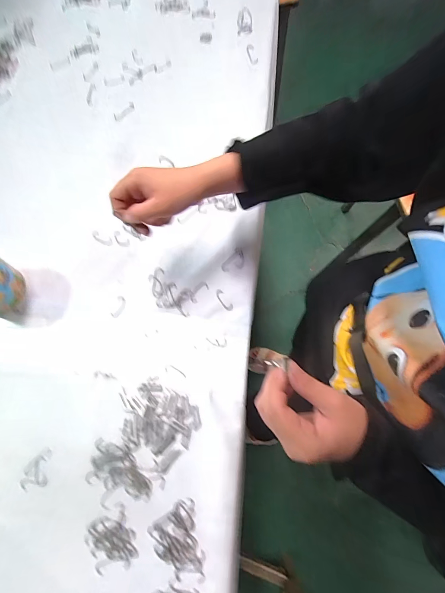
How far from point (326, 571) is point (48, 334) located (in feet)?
4.06

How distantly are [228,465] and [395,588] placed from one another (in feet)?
3.71

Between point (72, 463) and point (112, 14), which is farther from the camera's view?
point (112, 14)

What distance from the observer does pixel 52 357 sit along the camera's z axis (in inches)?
16.57

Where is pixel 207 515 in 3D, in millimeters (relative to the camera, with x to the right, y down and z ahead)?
(-19, 282, 360)

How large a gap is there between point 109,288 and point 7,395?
0.682 feet

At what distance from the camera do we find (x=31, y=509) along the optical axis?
0.37m

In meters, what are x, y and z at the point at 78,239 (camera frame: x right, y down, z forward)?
(-0.241, -0.094, 0.477)

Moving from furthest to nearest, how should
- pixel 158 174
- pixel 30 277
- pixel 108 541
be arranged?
pixel 30 277, pixel 108 541, pixel 158 174

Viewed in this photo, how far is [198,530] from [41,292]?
0.41m

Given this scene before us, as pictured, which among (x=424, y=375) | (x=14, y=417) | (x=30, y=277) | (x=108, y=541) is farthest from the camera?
(x=30, y=277)

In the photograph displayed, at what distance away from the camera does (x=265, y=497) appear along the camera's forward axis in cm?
107.2

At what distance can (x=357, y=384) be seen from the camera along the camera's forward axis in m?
0.32

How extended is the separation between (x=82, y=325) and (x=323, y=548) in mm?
1190

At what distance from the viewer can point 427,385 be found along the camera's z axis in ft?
0.62

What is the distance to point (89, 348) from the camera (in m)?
0.42

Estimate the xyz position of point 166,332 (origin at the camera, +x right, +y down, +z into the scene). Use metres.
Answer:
(-0.084, 0.054, 0.423)

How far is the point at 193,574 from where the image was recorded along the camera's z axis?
0.34m

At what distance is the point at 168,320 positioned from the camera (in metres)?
0.43

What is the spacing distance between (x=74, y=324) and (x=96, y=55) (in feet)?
1.80

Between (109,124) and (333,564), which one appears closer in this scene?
(109,124)

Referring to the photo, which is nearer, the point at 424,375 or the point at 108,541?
the point at 424,375

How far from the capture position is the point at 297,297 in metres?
1.24
